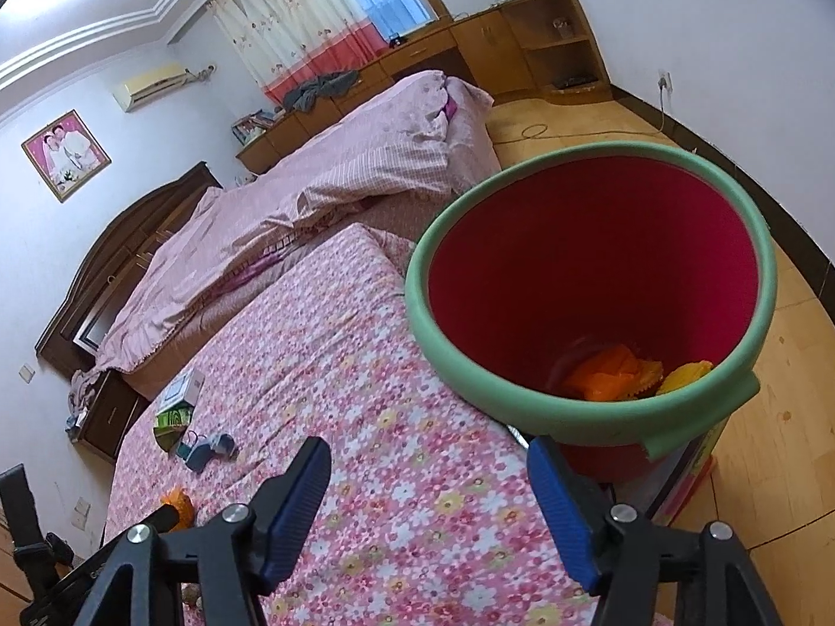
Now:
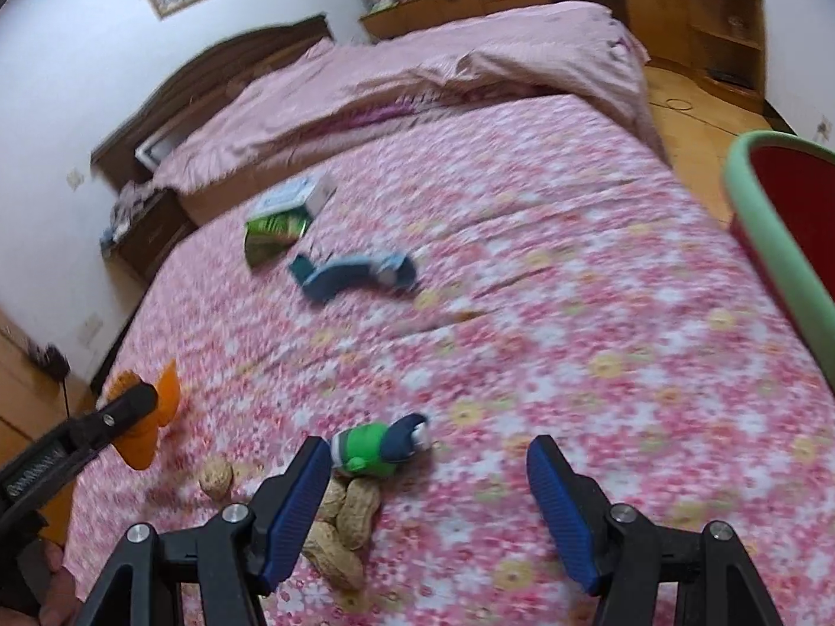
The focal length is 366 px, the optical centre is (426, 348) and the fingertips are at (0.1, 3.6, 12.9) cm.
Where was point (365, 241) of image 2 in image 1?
[216, 422]
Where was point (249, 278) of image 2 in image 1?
[167, 460]
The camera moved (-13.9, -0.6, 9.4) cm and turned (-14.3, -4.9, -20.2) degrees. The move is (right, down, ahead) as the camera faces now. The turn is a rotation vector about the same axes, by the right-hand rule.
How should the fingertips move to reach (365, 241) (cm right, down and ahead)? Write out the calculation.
In image 1: (216, 422)
Lens distortion: too large to triangulate
Estimated depth ~ 24.0 cm
Right of the camera ~ -4.2 cm
Down from the camera ~ -7.3 cm
Offset = (right, down, depth) - fingertips = (-4.2, -7.3, 24.0) - (0.1, 3.6, 12.9) = (-4.3, -10.9, 11.1) cm
If I closed now, would that point be between the fingertips? no
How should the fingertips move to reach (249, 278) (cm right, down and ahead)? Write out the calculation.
In image 1: (167, 460)
Lens distortion: too large to triangulate
Estimated depth ~ 27.4 cm
Right of the camera ~ -14.7 cm
Down from the camera ~ -5.8 cm
Offset = (right, down, depth) - fingertips = (-14.7, -5.8, 27.4) - (0.1, 3.6, 12.9) = (-14.8, -9.4, 14.5) cm
If I closed now, would that point be between the fingertips? no
